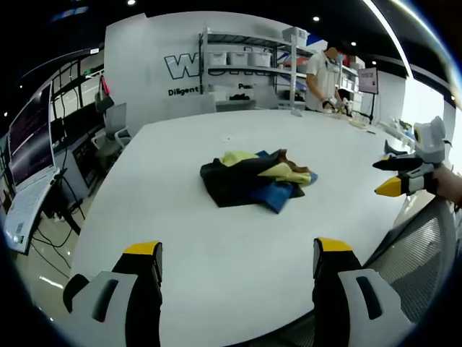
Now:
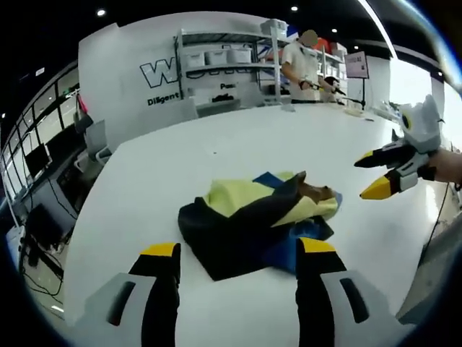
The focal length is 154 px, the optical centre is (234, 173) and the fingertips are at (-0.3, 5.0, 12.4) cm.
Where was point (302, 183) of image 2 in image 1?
[285, 158]
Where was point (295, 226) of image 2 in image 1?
[276, 182]
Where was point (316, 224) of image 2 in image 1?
[291, 185]
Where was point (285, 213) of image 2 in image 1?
[267, 168]
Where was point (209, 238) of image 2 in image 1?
[219, 177]
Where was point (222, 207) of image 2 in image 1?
[229, 163]
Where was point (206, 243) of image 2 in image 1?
[216, 181]
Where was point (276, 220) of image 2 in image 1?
[261, 172]
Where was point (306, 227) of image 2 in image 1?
[283, 185]
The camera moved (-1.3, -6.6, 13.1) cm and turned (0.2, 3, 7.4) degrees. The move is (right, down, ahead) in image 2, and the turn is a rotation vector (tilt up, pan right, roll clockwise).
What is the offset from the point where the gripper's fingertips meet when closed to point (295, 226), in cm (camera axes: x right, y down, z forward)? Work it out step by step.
Match in image 1: (276, 182)
Lens distortion: too large to triangulate
Depth ≈ 19.9 cm
Right of the camera ≈ 8.7 cm
Down from the camera ≈ 7.6 cm
Offset = (right, down, depth) − fingertips = (8.7, 7.6, 19.9) − (-0.3, 5.0, 12.4) = (9.0, 2.6, 7.5) cm
Between the fingers? no
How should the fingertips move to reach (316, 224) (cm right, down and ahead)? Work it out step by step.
Match in image 1: (291, 185)
Lens distortion: too large to triangulate
Depth ≈ 20.6 cm
Right of the camera ≈ 12.8 cm
Down from the camera ≈ 7.9 cm
Offset = (right, down, depth) − fingertips = (12.8, 7.9, 20.6) − (-0.3, 5.0, 12.4) = (13.1, 2.9, 8.2) cm
Between the fingers? no
